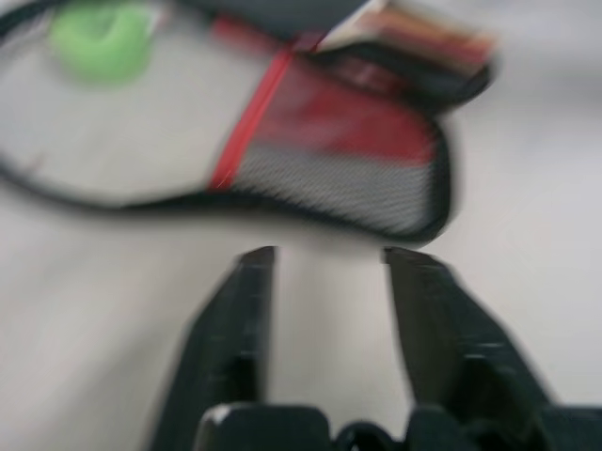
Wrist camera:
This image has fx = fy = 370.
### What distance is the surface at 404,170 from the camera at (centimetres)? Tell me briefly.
19.7 cm or so.

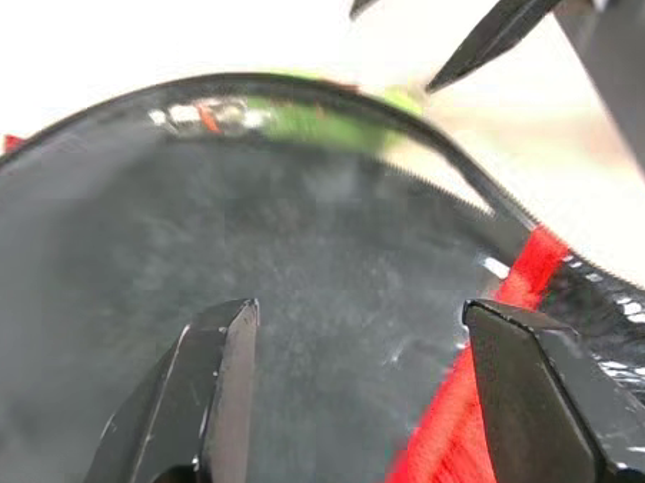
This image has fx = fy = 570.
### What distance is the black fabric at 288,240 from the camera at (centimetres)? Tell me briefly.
19.4 cm or so.

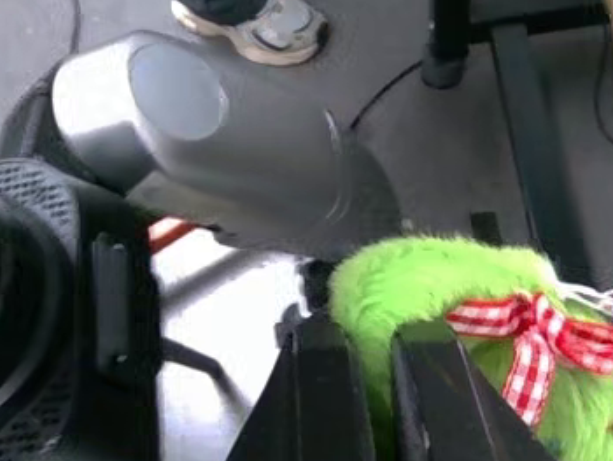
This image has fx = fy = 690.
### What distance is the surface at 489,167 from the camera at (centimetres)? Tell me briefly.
91.8 cm or so.

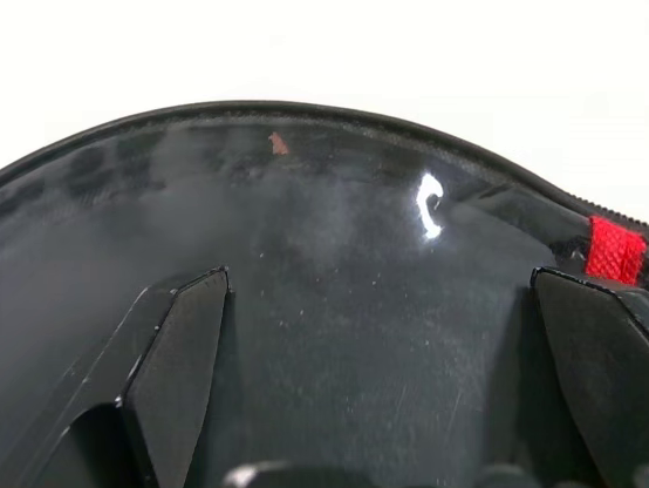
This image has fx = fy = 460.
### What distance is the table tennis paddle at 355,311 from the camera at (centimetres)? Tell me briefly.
10.4 cm or so.

